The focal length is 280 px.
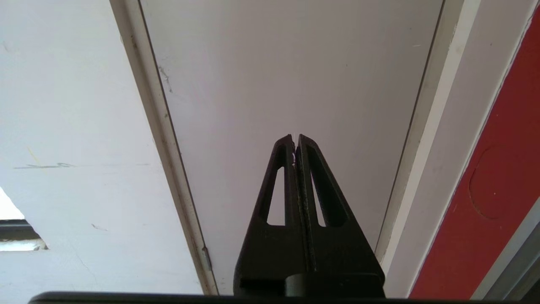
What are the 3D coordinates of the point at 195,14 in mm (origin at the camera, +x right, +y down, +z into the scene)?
(-134, -246, 476)

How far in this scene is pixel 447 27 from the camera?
48.2cm

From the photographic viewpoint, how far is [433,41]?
49.8 centimetres

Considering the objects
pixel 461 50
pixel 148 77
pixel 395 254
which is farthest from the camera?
pixel 395 254

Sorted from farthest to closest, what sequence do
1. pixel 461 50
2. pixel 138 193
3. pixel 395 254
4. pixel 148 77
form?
1. pixel 395 254
2. pixel 138 193
3. pixel 148 77
4. pixel 461 50

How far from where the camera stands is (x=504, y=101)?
48.8cm

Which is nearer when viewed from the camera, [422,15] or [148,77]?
[422,15]

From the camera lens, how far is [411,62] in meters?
0.517

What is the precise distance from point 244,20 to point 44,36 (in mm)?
351

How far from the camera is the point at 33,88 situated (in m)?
0.526

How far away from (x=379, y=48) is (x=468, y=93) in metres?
0.189

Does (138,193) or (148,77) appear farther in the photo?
(138,193)

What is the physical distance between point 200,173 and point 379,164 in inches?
17.01

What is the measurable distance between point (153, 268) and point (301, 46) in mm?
783

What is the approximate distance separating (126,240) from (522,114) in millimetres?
949

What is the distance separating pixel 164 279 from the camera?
2.907 ft

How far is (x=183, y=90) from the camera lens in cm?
55.2

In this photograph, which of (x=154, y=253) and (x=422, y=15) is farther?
(x=154, y=253)

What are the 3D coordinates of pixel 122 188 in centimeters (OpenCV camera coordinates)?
(-36.8, 8.1, 66.8)

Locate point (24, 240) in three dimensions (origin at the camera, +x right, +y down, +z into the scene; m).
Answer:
(-0.759, 0.259, 0.828)

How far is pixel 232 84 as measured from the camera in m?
0.544

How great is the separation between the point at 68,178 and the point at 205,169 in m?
0.334

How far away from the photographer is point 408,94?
553 millimetres
